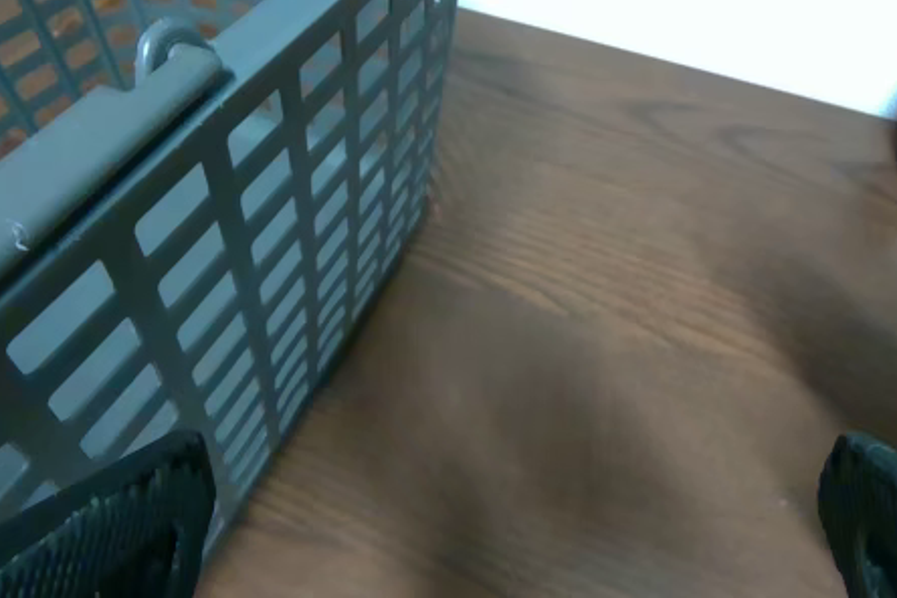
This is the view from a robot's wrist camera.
The distance separating the basket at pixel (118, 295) from the fingertips is 10.8 centimeters.
